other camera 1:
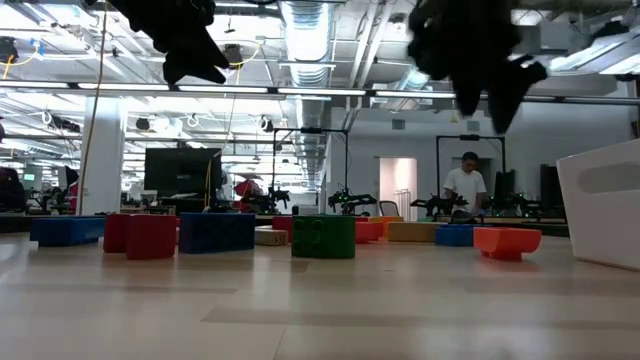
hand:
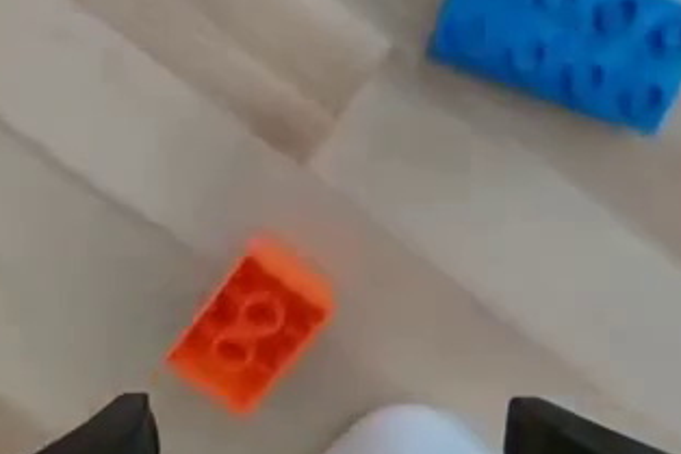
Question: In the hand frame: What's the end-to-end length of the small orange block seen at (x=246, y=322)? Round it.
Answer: 2 inches.

